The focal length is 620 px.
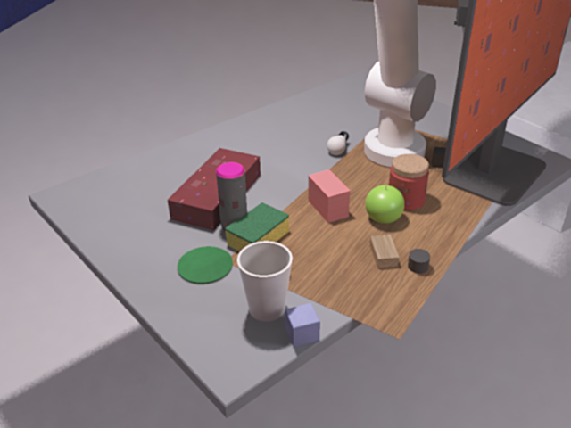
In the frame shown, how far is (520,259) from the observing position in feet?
6.967

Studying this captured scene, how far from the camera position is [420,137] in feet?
4.709

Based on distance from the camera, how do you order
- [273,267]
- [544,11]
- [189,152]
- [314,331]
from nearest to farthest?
[314,331]
[273,267]
[544,11]
[189,152]

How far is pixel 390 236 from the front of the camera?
116.0 centimetres

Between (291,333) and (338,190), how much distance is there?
1.142ft

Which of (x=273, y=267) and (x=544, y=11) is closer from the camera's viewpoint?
(x=273, y=267)

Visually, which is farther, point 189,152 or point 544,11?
point 189,152

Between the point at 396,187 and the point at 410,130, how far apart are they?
203 mm

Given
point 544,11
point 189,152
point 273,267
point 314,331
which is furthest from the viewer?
point 189,152

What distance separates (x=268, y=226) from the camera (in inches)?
45.72

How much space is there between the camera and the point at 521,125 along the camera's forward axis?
2.188 meters

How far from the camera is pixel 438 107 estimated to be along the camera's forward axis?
163.6 centimetres

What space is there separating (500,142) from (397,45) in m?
0.322

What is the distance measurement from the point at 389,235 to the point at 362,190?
0.190 meters

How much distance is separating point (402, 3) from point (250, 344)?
27.09 inches

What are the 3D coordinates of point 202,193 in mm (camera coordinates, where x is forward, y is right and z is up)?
(1241, -165, 41)

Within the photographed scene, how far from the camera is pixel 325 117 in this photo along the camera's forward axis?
1598 millimetres

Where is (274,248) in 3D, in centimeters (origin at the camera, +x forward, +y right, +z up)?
(101.7, -1.8, -5.6)

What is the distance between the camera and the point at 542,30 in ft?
4.090

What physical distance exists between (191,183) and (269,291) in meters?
0.386

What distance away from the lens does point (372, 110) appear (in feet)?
5.340

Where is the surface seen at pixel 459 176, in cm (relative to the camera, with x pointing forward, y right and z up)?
(134.7, 38.2, 8.3)
